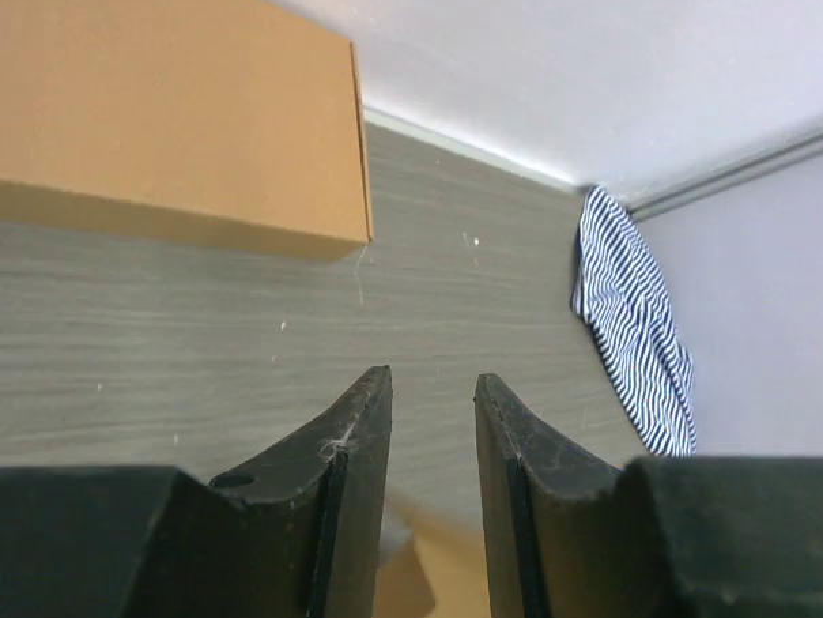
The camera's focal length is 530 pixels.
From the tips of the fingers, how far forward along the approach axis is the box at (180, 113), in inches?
Around 9.0 in

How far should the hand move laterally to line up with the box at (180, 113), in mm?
161 mm left

